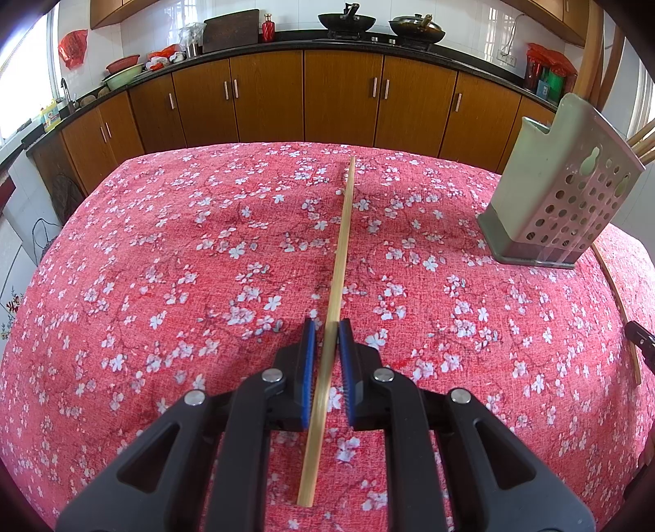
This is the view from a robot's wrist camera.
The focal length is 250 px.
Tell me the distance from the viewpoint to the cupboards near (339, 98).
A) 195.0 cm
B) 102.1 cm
B)

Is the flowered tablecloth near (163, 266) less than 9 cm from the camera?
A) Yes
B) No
B)

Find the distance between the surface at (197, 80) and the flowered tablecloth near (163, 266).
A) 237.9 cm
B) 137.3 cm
B)

